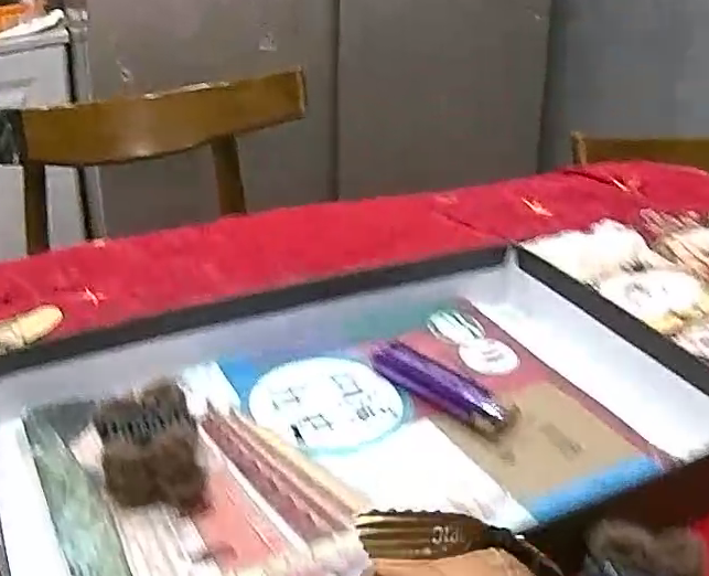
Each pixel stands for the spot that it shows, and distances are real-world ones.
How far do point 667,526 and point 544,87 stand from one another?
1.573 metres

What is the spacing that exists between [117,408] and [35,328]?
0.177m

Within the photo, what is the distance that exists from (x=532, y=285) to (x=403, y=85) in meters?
1.142

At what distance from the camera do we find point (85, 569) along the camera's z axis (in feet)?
0.969

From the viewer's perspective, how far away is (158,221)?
1.497 meters

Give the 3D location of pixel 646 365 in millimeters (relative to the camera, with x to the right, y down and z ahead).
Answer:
(150, 37, 406)

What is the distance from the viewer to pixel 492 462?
35.9cm

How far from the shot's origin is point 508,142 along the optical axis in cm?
170.0

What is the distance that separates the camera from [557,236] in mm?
606

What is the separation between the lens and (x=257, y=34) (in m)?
1.413

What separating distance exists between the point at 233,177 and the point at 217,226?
0.614 metres

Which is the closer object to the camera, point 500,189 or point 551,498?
point 551,498

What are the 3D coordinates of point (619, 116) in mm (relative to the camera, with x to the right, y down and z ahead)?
(520, -356, 1577)

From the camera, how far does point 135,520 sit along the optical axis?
32.3cm

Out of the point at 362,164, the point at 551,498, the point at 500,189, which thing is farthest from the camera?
the point at 362,164

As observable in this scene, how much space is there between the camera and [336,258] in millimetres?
574

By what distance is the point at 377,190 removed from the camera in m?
1.630

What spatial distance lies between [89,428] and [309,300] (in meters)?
0.139

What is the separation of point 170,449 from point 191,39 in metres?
1.182

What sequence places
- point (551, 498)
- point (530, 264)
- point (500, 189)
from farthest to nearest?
point (500, 189)
point (530, 264)
point (551, 498)

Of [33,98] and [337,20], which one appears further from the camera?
[33,98]

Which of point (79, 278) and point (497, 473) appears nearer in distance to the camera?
point (497, 473)

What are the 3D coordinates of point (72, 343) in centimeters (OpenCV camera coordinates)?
(-14.2, 2.4, 39.8)
